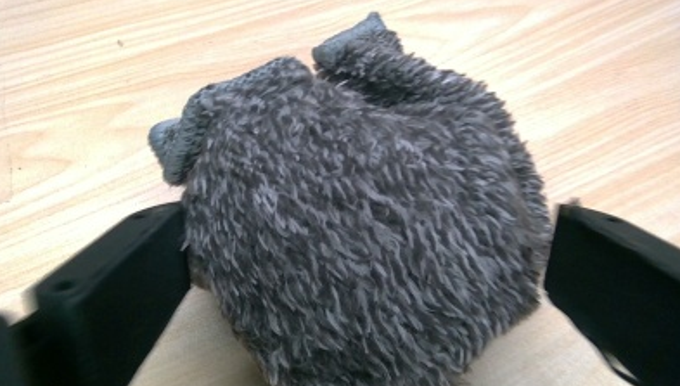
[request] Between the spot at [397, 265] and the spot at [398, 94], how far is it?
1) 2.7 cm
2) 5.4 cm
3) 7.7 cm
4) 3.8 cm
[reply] 4
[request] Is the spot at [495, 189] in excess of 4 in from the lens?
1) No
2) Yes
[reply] 1
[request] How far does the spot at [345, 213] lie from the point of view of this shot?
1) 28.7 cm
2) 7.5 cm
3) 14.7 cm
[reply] 2
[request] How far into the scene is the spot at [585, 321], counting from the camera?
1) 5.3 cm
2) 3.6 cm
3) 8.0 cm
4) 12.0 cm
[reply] 3
